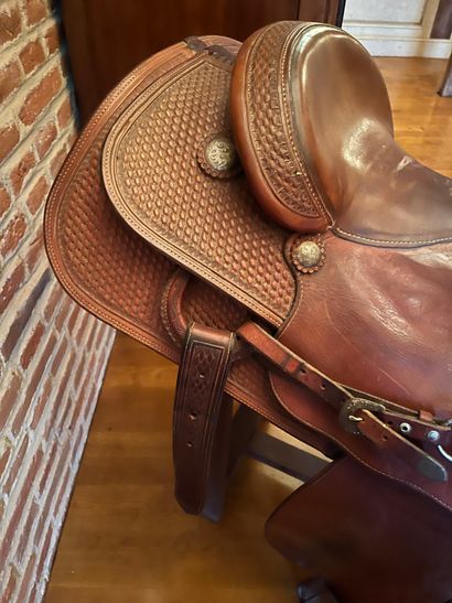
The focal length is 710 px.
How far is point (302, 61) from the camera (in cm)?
66.1
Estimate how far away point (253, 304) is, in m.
0.67
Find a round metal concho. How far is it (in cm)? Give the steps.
Position in the image: (218, 157)
Edges: (208, 138), (229, 176)
Span in pixels = sqrt((229 - 208)^2 + (176 - 138)^2) = 43 px
Physical span ≈ 4.2 cm
Depth = focal length * physical span / span in pixels = 710 * 4.2 / 43 = 69.3 cm
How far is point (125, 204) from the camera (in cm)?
67.1
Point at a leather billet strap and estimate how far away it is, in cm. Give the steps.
Position in the image: (200, 412)
Edges: (189, 512), (208, 329)
Span in pixels = sqrt((208 - 189)^2 + (512 - 329)^2) = 184 px
Physical span ≈ 18.6 cm
Depth = focal length * physical span / span in pixels = 710 * 18.6 / 184 = 71.8 cm
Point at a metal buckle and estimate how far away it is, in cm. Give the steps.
Position in the image: (353, 408)
Edges: (341, 423), (375, 401)
Span in pixels = sqrt((375 - 341)^2 + (423 - 401)^2) = 40 px
Physical span ≈ 3.8 cm
Depth = focal length * physical span / span in pixels = 710 * 3.8 / 40 = 67.5 cm
